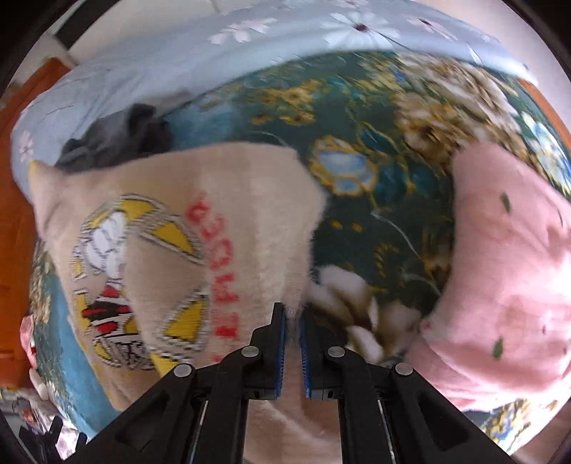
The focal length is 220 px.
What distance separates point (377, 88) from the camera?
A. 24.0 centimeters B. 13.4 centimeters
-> A
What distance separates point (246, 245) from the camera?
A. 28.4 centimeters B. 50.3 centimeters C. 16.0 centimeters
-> C
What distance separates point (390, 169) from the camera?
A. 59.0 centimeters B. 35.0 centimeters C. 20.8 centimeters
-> C
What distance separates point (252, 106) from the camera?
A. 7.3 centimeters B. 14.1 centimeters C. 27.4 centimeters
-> C
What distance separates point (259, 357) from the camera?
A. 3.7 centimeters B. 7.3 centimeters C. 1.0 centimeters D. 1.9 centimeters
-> B
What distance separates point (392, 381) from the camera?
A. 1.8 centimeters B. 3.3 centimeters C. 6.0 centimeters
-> C
